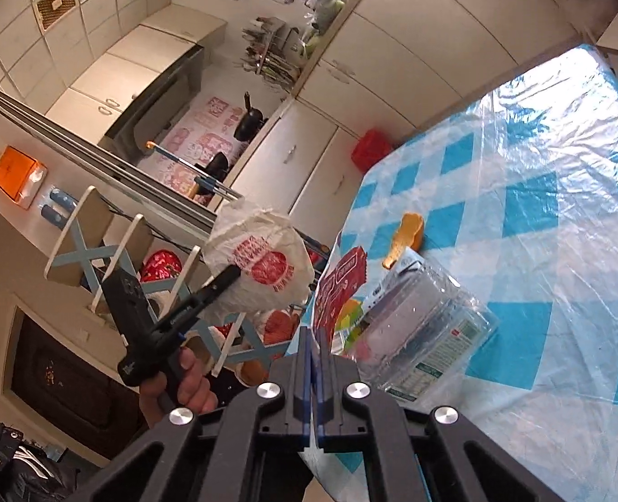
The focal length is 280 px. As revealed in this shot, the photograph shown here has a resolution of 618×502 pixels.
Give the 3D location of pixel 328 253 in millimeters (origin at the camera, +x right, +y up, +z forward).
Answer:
(76, -9, 1082)

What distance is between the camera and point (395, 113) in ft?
4.531

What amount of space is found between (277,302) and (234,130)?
1989mm

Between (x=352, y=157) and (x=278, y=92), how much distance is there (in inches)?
40.46

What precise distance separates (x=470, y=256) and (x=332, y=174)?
1.442 metres

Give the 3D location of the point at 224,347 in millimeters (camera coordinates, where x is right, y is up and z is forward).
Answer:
(-193, -218, 587)

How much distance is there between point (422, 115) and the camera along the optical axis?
4.263 feet

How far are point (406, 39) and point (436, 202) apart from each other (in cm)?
113.3

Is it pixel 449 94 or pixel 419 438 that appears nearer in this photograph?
pixel 419 438

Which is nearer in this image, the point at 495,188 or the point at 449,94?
the point at 495,188

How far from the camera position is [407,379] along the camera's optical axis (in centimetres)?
15.8

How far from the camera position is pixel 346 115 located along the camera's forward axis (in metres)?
1.554

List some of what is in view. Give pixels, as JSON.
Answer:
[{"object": "red wrapper", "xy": [340, 277]}, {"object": "clear plastic package", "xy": [422, 332]}]

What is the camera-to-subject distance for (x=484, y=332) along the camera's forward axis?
153 millimetres

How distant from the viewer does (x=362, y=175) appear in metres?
1.661

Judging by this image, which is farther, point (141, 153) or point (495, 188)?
point (141, 153)

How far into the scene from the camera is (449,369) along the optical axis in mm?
161

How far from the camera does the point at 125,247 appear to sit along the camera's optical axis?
529 millimetres
